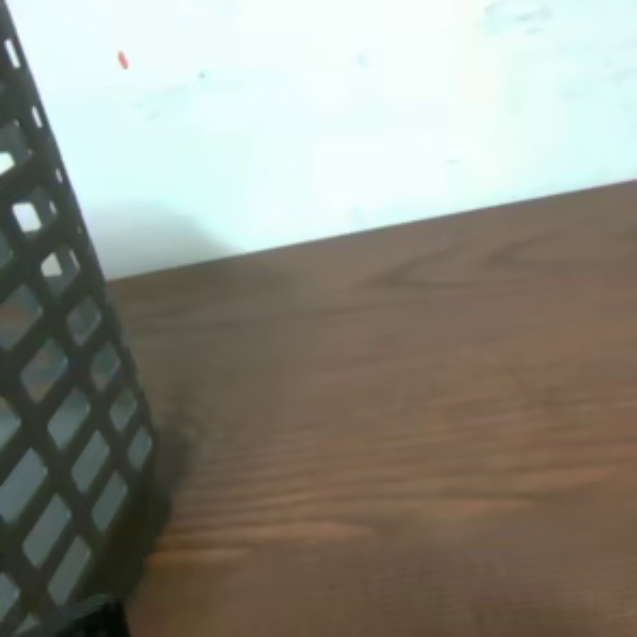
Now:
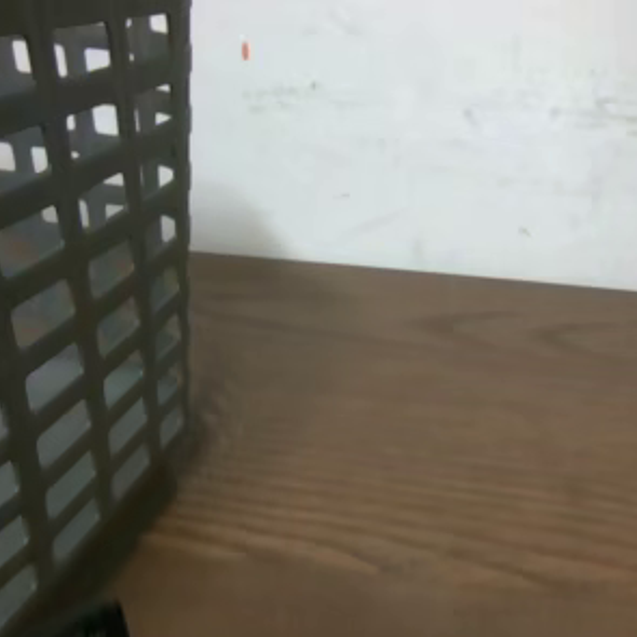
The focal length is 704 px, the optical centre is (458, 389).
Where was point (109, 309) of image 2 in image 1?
[27, 357]
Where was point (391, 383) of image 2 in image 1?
[355, 348]
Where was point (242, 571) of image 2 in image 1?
[248, 565]
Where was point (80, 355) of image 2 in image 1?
[12, 408]
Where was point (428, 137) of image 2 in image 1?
[328, 94]
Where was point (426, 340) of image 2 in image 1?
[380, 297]
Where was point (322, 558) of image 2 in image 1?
[320, 532]
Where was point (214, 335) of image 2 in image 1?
[176, 350]
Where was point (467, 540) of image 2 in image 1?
[455, 479]
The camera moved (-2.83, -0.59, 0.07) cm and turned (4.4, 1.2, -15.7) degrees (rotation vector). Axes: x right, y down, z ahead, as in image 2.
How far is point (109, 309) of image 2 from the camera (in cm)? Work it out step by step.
Match in image 1: (27, 357)
Lens distortion: small
Without the rotation = (27, 357) rotated by (-4.4, -1.2, 15.7) degrees = (27, 292)
Parallax in x = 27 - 109 = -82 px
Pixels from centre = 27 - 458 = -431 px
Depth = (focal length × move right - pixels from centre × move ahead) / parallax = (704 × (-2.83) - (-431) × 0.07) / (-82) = (-1992.32 - (-30.17)) / (-82) = -1962.15 / (-82) = 23.9 cm
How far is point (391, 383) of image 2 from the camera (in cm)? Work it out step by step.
Match in image 1: (355, 348)
Lens distortion: small
Without the rotation = (355, 348) rotated by (-4.4, -1.2, 15.7) degrees = (348, 373)
Parallax in x = 348 - 391 = -43 px
Pixels from centre = 348 - 458 = -110 px
Depth = (focal length × move right - pixels from centre × move ahead) / parallax = (704 × (-2.83) - (-110) × 0.07) / (-43) = (-1992.32 - (-7.7)) / (-43) = -1984.62 / (-43) = 46.2 cm
